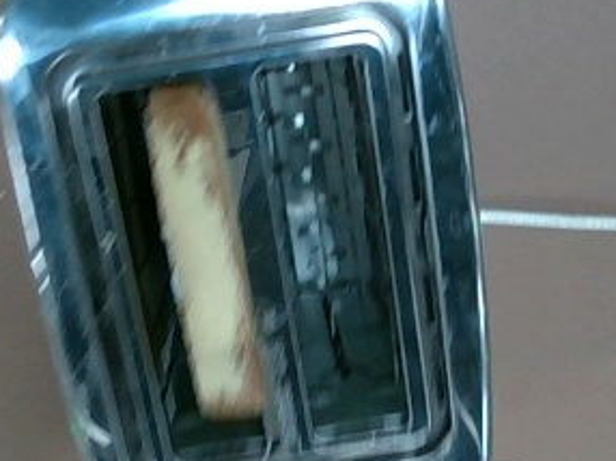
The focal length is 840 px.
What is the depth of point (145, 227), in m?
0.288
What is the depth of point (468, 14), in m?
0.448
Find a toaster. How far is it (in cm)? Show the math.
Location: (244, 229)
Edges: (30, 267), (474, 193)
Size in the image = sqrt((474 - 30)^2 + (267 - 193)^2) = 450 px
True size: about 15.3 cm
Depth = focal length * true size / size in the image = 840 * 15.3 / 450 = 28.6 cm
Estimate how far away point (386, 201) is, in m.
0.289
